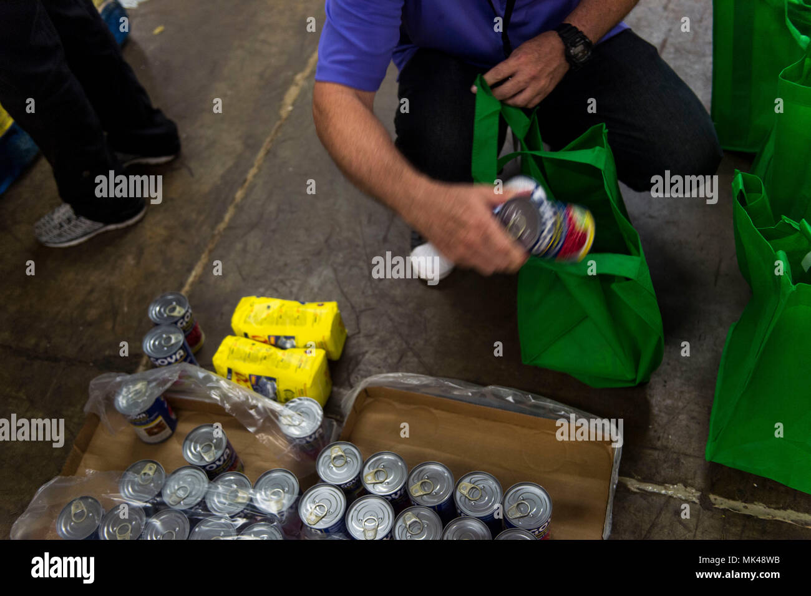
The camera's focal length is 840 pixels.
Question: How far into the scene is the goya can @ x=279, y=498, counting from the camera?
Answer: 3.8 feet

Question: For real, which is bigger: the green reusable bag @ x=594, y=289 or the yellow package @ x=274, y=369?
Answer: The green reusable bag

Question: What's the goya can @ x=279, y=498's width?
Answer: 0.2 feet

Question: Could you check which is nearer to the camera, the green reusable bag @ x=594, y=289 or the man's sneaker @ x=75, y=226?
Answer: The green reusable bag

